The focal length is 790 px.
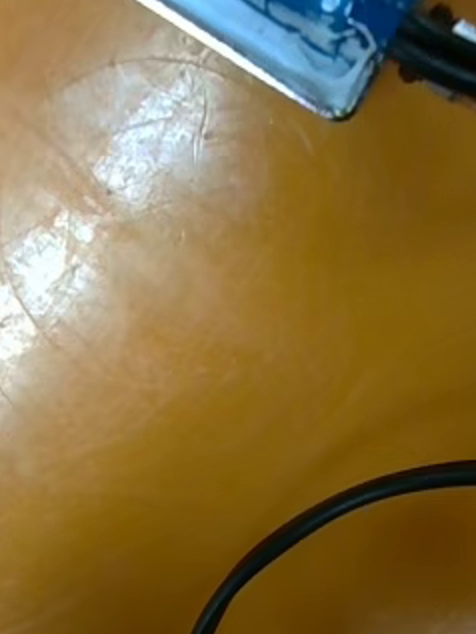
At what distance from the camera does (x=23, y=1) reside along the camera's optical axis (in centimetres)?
7.4

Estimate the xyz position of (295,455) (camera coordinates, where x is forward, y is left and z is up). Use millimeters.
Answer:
(84, -6, -15)

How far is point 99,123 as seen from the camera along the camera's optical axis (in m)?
0.076

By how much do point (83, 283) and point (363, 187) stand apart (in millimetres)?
29

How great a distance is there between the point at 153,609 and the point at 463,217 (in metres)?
0.056

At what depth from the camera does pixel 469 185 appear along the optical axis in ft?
0.246

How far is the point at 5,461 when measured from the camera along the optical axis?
0.285 ft

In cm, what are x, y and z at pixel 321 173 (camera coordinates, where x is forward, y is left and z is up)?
(7.6, -0.8, 1.3)

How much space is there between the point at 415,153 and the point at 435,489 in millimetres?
35

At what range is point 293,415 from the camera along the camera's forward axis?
0.271ft

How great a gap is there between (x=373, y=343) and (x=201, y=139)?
1.01 inches

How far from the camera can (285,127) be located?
0.075m

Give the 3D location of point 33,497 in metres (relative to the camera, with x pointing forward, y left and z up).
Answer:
(0.088, 0.023, -0.021)

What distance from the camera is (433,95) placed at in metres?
0.073

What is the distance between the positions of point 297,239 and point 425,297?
0.045ft

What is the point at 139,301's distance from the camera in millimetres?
81

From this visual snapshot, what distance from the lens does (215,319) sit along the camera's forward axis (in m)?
0.080

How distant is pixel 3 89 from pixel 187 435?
0.038m
